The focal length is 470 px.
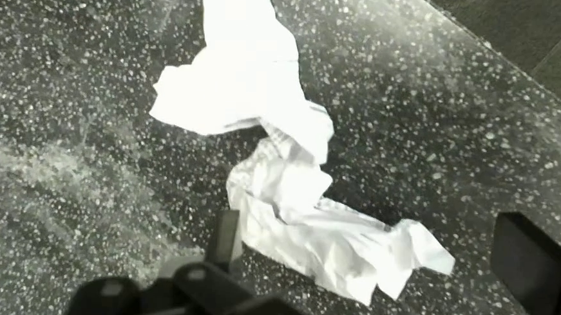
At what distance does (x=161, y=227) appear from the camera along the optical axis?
284 millimetres

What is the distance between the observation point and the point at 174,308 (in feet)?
0.36

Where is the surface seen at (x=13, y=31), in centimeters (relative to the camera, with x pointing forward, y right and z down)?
(27.9, -15.7, -7.4)

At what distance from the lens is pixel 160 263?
29.0 cm

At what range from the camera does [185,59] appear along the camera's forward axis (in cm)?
25.8

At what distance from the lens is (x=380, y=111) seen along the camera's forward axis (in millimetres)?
241

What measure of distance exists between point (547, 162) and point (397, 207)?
74 mm

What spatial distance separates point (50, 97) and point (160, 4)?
91mm

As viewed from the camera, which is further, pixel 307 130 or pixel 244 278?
pixel 244 278

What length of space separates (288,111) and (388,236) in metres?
0.08

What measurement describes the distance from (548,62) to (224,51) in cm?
97.7

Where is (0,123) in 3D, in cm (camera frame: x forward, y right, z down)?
(29.4, -17.4, -2.1)

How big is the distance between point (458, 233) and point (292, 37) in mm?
133

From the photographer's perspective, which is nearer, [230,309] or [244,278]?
[230,309]

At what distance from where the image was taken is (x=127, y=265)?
29.6 centimetres

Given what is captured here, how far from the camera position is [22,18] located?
27.5 centimetres

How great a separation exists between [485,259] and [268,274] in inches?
4.66

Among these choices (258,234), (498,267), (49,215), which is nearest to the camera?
(498,267)

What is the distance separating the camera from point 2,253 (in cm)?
31.6

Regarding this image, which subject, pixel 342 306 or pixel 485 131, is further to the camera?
pixel 342 306

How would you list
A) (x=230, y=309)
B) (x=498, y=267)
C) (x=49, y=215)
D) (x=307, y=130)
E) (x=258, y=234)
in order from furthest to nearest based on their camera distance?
(x=49, y=215) → (x=258, y=234) → (x=307, y=130) → (x=498, y=267) → (x=230, y=309)

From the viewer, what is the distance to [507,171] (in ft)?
0.77

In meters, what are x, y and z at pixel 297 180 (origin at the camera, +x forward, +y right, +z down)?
(0.230, 0.008, 0.011)
